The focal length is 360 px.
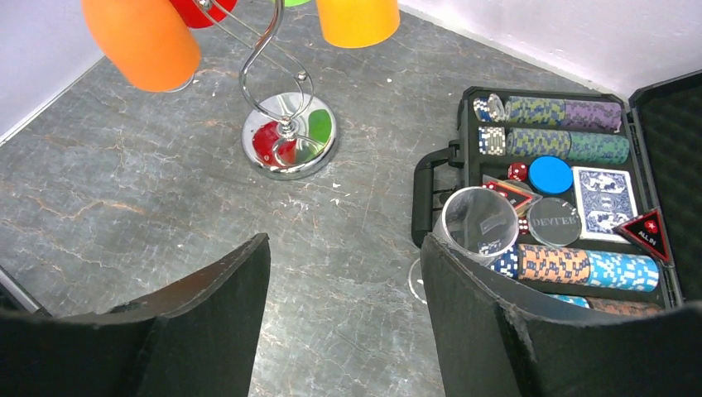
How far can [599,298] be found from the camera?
1.214ft

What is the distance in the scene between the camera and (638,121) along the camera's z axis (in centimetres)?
45.3

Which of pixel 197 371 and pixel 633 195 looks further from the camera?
pixel 633 195

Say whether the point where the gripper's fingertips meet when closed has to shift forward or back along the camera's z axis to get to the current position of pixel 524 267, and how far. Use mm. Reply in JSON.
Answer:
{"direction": "forward", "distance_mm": 230}

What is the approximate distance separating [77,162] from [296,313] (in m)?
0.423

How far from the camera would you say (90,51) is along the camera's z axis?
2.151 feet

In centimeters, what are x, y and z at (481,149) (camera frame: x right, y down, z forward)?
(16.7, -6.4, 45.1)

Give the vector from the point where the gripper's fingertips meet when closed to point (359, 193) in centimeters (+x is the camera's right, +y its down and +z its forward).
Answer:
(1.6, -2.5, 34.9)

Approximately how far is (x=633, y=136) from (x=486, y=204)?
314 millimetres

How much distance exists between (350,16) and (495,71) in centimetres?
33.2

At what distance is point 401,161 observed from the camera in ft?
1.688

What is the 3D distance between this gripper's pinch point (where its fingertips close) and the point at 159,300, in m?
0.081

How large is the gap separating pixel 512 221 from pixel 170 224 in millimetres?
440

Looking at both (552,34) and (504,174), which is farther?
(552,34)

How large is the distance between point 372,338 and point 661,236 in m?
0.339

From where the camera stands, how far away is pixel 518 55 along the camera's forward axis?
1.916ft

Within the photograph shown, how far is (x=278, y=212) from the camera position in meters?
0.495

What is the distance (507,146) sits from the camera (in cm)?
45.7

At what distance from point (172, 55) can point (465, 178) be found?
0.349 meters

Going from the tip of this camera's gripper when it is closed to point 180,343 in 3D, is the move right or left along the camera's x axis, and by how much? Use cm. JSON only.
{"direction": "left", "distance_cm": 3.1}

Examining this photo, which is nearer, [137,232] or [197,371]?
[197,371]

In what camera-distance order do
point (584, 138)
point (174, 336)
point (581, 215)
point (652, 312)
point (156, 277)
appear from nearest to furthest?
point (174, 336) → point (652, 312) → point (581, 215) → point (584, 138) → point (156, 277)

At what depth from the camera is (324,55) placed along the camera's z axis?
1.988 ft

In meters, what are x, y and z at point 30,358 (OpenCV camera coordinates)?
(-0.037, 0.018, 0.041)

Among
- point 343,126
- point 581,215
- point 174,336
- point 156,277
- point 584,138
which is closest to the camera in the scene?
point 174,336

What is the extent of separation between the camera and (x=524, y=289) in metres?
0.088

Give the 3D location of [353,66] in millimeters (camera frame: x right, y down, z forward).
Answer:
(8, -221, 593)
